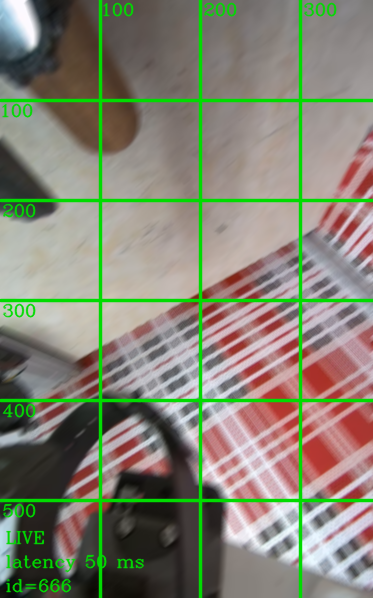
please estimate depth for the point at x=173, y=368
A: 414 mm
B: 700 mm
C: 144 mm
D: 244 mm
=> B
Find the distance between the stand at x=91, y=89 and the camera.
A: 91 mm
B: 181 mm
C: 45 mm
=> B
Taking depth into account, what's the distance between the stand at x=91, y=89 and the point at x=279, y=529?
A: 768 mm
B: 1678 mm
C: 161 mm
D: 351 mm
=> A
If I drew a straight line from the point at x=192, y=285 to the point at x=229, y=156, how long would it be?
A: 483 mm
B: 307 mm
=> B
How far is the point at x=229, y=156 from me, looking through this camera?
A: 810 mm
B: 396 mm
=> B
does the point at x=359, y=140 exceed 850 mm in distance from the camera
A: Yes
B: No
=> B
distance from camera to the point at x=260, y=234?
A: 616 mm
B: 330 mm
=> A
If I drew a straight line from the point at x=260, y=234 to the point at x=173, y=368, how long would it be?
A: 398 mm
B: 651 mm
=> A
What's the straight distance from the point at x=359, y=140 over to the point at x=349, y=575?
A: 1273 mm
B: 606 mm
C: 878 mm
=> C
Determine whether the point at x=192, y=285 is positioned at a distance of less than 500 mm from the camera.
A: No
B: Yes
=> A
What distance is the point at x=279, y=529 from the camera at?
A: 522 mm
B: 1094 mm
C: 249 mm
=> A
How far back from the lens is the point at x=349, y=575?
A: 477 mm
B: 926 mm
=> A
